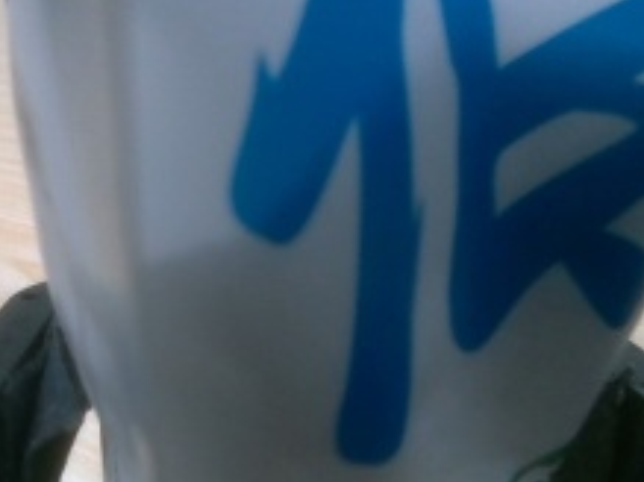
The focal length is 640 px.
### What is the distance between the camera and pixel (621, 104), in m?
0.033 metres

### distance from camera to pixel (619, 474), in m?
0.076 metres

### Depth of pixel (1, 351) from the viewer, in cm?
6.9 centimetres

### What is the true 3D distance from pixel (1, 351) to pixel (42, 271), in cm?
13.4 centimetres

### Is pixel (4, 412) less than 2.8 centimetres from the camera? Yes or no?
no

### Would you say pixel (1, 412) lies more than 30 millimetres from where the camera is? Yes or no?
yes

